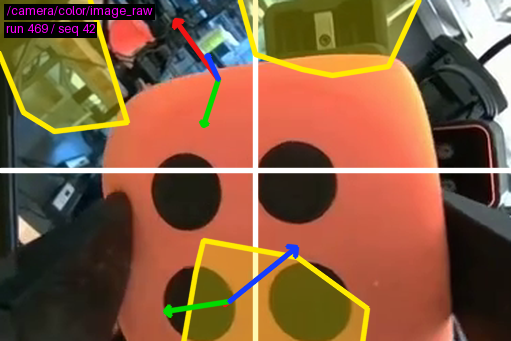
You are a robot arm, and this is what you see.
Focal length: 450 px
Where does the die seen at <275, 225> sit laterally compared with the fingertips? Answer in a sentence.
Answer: I need to move sideways to line up with the die seen at <275, 225>, and the move is 4 mm left.
